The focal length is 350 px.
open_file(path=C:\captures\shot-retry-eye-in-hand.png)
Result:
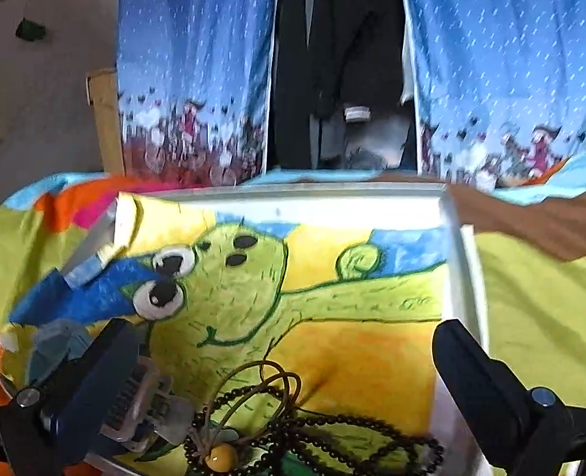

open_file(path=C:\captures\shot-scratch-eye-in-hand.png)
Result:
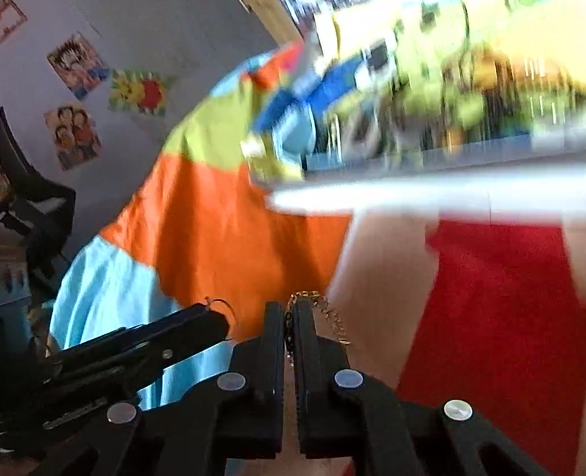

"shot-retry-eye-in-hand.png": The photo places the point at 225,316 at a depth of 264mm.
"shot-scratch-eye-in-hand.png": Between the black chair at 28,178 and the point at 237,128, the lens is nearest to the point at 237,128.
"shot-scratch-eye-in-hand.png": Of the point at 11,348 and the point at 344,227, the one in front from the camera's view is the point at 11,348.
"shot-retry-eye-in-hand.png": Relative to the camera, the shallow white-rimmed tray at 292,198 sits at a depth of 321mm.
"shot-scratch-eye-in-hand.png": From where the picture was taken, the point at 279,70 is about 602mm away.
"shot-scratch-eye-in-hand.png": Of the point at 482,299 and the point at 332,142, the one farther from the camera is the point at 332,142.
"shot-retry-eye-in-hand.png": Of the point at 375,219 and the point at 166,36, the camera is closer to the point at 375,219.
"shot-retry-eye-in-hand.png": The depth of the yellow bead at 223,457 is 165mm.
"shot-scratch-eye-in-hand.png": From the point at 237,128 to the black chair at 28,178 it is 1078mm.
